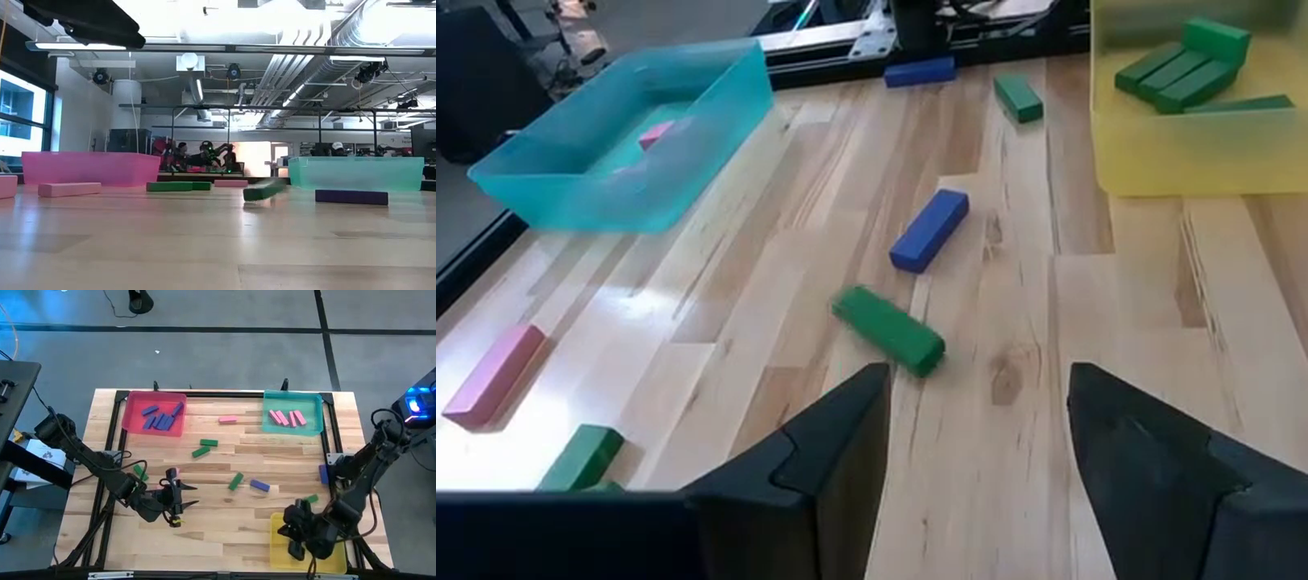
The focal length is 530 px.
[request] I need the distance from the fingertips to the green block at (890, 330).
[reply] 21.2 centimeters
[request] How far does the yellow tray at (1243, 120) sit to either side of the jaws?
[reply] Right: 17.7 centimeters
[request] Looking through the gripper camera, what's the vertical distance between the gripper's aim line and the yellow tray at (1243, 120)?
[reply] Up: 4.7 centimeters
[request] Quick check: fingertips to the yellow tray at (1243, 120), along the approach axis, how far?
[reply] 24.2 centimeters
